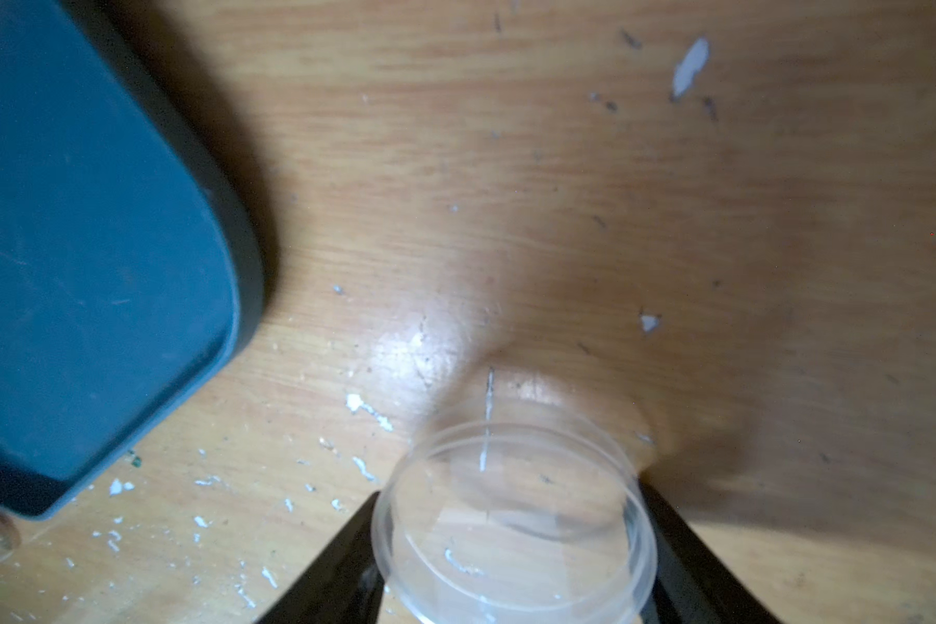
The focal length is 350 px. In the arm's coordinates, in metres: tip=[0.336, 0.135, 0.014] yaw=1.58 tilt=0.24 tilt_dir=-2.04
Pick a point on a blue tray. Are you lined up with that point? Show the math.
Blue tray: pixel (133, 274)
Where the gripper would land: (510, 496)
Gap right in the image ≈ -0.114 m
Gap up in the image ≈ 0.054 m
Image right, in the arm's axes = (cos(yaw), sin(yaw)) = (cos(1.58), sin(1.58)) = (-0.009, 1.000)
Image up, in the arm's axes = (-sin(yaw), cos(yaw)) = (-1.000, -0.009)
Move = gap right × image right + gap up × image up = -0.114 × (-0.009, 1.000) + 0.054 × (-1.000, -0.009) = (-0.053, -0.114) m
Target = tip + move = (0.336, 0.135) + (-0.053, -0.114) = (0.283, 0.021) m
Length of the move = √((-0.053)² + (-0.114)²) = 0.126 m
Lined up (within 0.02 m)? 0.126 ≥ 0.02, so no
